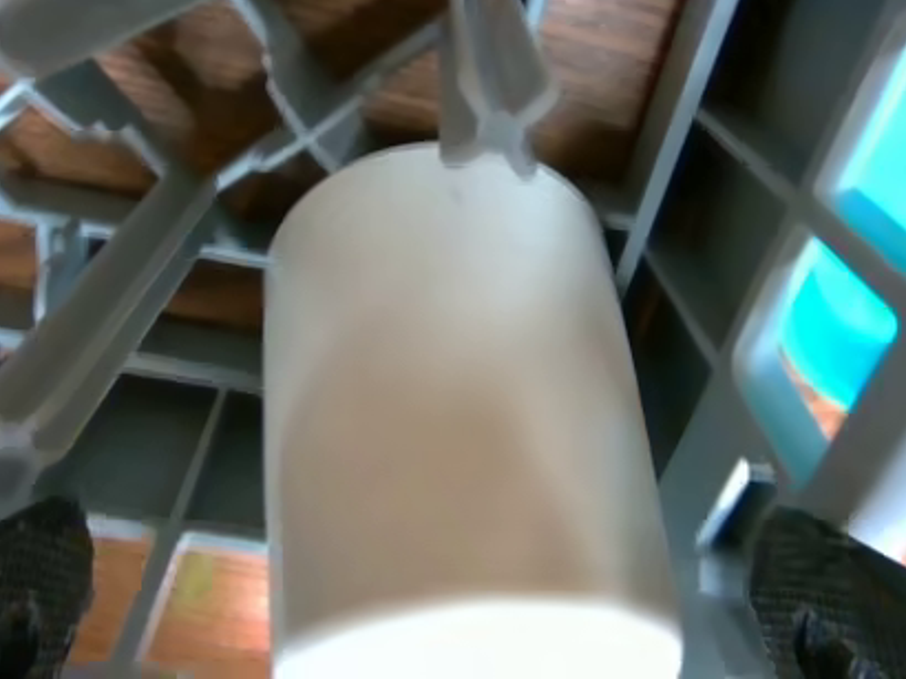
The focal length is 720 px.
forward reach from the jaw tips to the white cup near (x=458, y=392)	13mm
